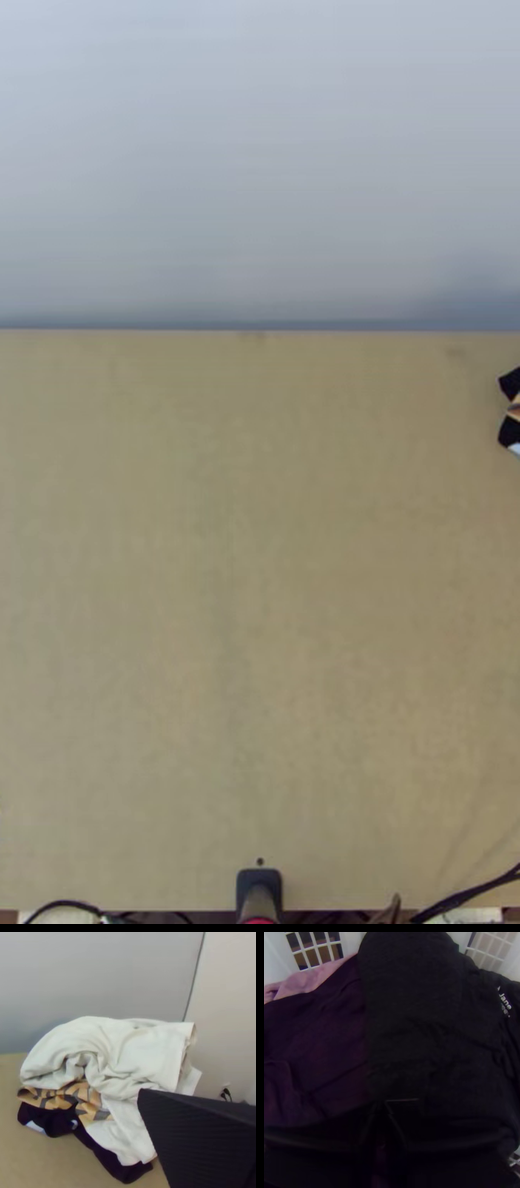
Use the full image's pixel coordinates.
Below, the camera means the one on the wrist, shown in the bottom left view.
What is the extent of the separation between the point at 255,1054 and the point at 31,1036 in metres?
1.222

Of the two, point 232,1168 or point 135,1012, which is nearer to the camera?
point 232,1168

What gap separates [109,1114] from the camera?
1.120 ft

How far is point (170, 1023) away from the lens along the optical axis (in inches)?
15.34

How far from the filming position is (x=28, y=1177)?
329 mm

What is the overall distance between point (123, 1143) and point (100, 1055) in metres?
0.126

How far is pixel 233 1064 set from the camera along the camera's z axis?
48.75 inches

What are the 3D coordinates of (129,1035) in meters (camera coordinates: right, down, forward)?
(0.003, -0.035, 0.366)

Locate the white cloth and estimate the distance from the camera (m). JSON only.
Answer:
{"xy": [120, 1053], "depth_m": 0.358}

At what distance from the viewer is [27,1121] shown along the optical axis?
39.4 centimetres

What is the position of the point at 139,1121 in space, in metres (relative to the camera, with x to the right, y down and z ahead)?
(0.018, 0.083, 0.337)

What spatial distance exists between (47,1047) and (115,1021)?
11.3 cm

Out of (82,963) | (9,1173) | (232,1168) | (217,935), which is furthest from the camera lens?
(217,935)

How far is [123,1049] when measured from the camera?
0.361 metres

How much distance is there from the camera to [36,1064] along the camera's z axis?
0.339m

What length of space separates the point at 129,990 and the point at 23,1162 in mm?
495

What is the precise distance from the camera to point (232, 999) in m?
0.906

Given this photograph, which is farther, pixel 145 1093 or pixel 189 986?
pixel 189 986
